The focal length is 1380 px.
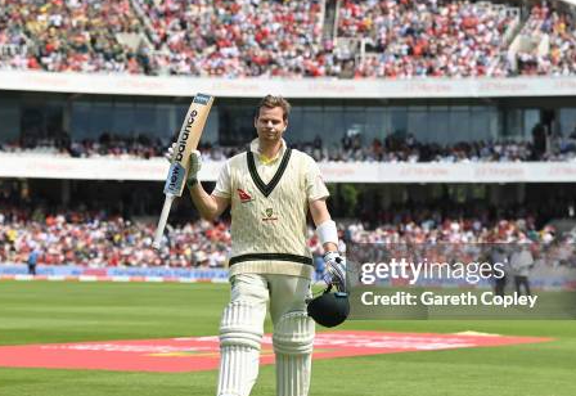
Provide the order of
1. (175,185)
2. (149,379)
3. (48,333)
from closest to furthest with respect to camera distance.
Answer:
(175,185) → (149,379) → (48,333)

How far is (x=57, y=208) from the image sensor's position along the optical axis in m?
66.3

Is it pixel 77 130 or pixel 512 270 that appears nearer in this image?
pixel 512 270

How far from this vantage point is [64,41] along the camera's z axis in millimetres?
67178

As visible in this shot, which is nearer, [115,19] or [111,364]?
[111,364]

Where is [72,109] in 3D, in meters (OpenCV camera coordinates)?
(-10.95, -4.48, 69.82)

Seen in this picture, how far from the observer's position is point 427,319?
1055 inches

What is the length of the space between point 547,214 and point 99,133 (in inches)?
896

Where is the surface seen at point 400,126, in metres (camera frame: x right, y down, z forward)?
(5.73, -3.63, 70.10)

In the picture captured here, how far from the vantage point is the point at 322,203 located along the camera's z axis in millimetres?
10316

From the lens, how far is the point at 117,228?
213 ft

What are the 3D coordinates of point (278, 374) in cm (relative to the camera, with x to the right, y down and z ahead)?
(-7, 131, 1019)

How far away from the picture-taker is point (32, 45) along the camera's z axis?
66.5 m

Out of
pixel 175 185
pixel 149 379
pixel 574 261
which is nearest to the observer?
pixel 175 185

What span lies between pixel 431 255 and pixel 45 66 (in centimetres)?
4373

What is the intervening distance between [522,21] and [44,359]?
193 feet

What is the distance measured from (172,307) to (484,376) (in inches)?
780

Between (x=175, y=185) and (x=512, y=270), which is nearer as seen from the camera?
(x=175, y=185)

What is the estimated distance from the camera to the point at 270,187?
33.5ft

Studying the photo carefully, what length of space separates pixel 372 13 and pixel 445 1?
4430 mm

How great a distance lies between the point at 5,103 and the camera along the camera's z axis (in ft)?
224

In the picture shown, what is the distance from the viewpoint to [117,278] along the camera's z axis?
5789 cm

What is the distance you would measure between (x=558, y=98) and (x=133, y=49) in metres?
21.1
